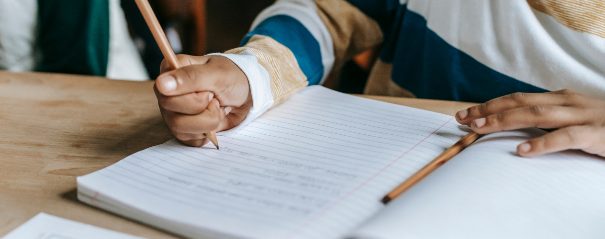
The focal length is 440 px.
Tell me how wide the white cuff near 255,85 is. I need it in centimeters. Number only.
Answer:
7.6
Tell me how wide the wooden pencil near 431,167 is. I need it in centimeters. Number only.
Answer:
0.8
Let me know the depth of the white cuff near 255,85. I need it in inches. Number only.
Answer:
19.2
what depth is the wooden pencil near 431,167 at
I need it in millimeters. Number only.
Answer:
388
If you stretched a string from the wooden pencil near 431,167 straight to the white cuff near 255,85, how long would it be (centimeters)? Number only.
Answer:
21.1
